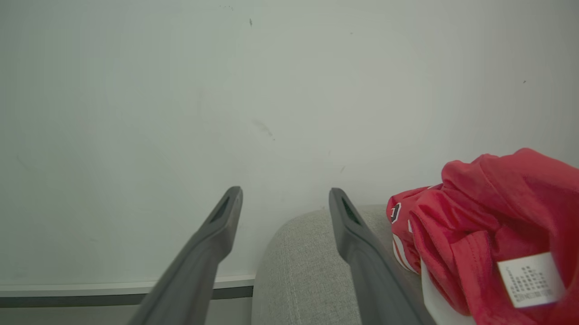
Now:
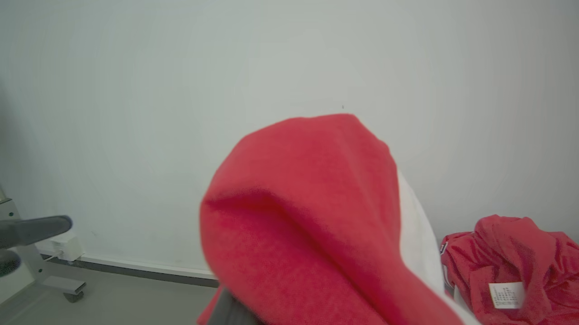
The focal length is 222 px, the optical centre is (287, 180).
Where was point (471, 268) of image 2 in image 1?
[449, 238]
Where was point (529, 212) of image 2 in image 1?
hidden
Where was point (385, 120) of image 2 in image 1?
[308, 47]
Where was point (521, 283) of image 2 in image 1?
[549, 255]
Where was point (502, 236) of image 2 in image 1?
[506, 177]
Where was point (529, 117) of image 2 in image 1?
[464, 64]
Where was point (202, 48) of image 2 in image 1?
out of view
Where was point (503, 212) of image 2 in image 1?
[429, 176]
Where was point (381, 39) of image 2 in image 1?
out of view
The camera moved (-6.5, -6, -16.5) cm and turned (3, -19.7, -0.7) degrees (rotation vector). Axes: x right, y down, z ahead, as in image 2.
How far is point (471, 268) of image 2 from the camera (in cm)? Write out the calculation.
In image 1: (449, 238)
Lens distortion: too large to triangulate
Depth by eye ≈ 28.0 cm
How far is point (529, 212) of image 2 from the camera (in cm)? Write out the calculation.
In image 1: hidden, so can't triangulate
Depth by eye ≈ 50.4 cm
